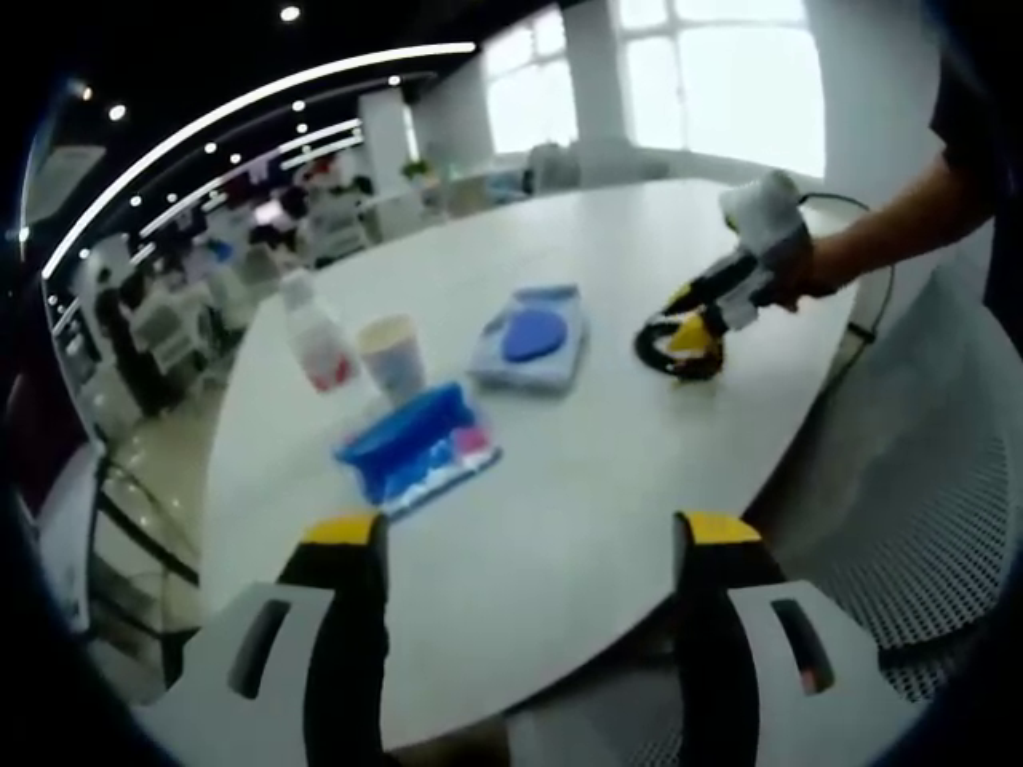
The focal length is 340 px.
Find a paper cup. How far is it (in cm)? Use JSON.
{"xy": [389, 347], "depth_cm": 30.2}
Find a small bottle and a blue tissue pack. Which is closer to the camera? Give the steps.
Small bottle: at (322, 347), depth ≈ 26.7 cm
Blue tissue pack: at (531, 344), depth ≈ 39.4 cm
Comparison: 26.7 < 39.4
Closer to the camera: small bottle
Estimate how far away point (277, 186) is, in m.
2.02
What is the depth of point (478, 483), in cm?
26.7
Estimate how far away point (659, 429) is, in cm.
28.5
